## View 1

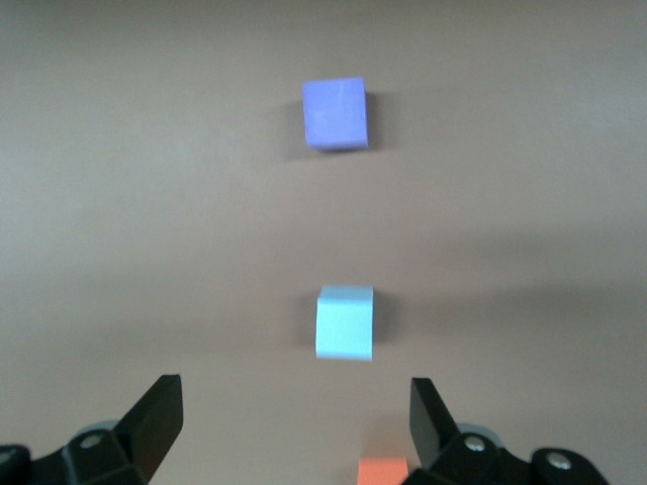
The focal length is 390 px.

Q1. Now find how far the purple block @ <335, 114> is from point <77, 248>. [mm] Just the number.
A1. 373

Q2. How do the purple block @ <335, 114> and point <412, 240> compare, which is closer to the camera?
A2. purple block @ <335, 114>

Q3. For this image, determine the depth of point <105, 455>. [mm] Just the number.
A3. 102

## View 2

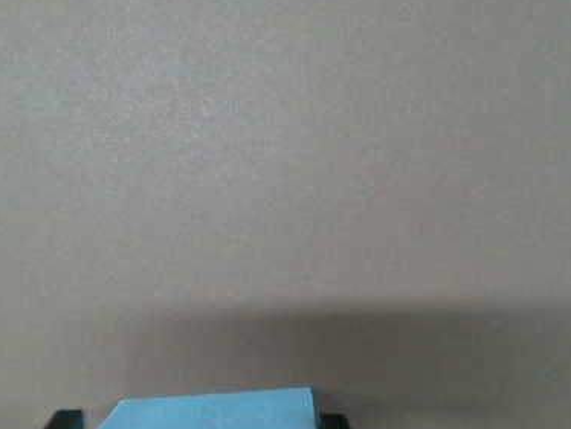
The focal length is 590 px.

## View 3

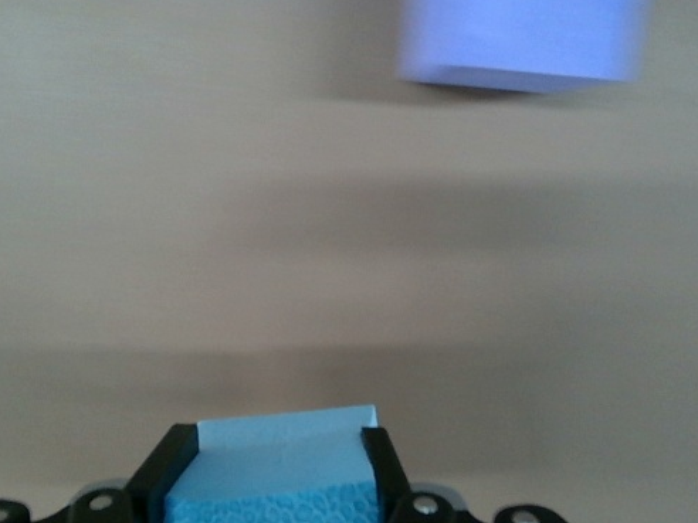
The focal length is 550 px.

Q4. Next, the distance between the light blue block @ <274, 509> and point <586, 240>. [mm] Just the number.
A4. 191

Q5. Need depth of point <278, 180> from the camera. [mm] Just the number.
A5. 233

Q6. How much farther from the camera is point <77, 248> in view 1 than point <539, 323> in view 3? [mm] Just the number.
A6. 239

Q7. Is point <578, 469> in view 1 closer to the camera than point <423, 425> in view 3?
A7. yes

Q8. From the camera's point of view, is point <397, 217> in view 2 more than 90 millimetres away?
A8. yes

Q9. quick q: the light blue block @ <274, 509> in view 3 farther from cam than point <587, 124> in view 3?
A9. no

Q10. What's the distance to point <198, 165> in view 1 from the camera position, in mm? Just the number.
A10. 463

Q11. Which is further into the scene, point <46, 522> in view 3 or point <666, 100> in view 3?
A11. point <666, 100> in view 3

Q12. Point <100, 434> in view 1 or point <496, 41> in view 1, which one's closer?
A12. point <100, 434> in view 1

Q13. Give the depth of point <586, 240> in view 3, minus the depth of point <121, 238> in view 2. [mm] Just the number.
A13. 77

